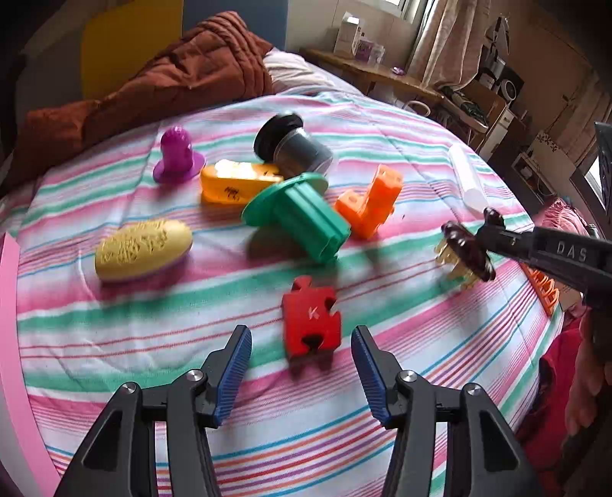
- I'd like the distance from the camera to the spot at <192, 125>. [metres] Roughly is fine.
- 0.24 metres or so.
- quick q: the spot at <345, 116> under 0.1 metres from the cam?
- no
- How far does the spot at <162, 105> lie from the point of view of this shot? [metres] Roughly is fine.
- Somewhere near 0.23 metres.
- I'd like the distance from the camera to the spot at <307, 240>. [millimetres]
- The spot at <307, 240> sits about 155 millimetres away.
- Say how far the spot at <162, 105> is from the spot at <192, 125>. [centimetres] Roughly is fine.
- Around 7 centimetres, point to point.
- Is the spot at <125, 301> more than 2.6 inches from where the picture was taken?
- yes
